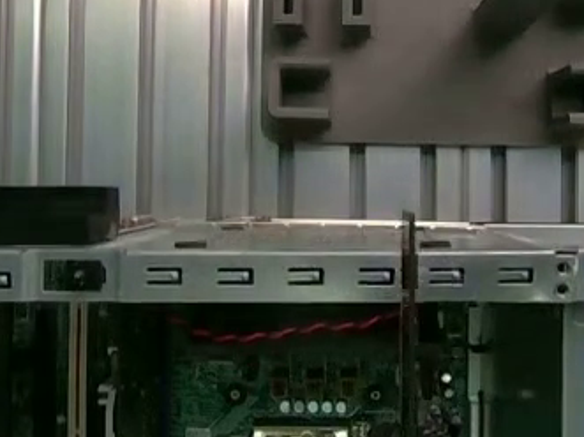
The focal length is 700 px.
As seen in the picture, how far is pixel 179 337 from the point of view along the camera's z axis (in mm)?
385

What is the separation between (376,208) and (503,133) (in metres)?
0.08

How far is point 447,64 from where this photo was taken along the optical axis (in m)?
0.37

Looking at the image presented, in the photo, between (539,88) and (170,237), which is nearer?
(170,237)

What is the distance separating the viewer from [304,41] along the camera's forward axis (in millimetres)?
379

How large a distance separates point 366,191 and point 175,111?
4.49 inches

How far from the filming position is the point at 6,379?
389mm

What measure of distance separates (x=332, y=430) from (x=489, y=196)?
152 millimetres

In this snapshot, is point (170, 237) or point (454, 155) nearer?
point (170, 237)

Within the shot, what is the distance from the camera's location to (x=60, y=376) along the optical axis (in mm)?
387

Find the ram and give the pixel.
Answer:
(410,303)

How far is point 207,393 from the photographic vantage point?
15.21 inches

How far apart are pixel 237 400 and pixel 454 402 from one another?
11.6cm

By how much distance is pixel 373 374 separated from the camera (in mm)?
377

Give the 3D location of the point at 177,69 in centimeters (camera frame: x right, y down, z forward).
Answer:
(-6.3, -8.3, 39.1)

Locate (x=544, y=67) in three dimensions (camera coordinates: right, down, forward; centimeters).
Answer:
(13.9, -8.3, 37.0)

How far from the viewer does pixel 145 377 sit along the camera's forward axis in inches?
13.67

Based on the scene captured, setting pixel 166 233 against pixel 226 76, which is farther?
pixel 226 76
